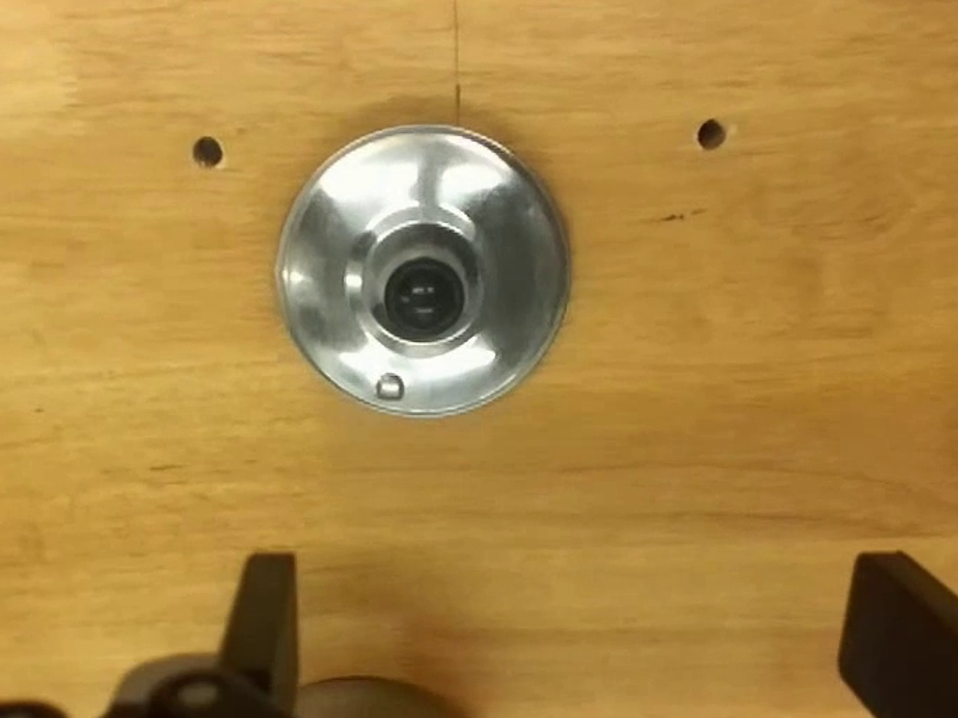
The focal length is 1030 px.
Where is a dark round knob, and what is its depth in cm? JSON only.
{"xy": [425, 293], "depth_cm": 31.9}
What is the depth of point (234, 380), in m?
0.36
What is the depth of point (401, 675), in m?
0.41
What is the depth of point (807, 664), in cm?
40.3
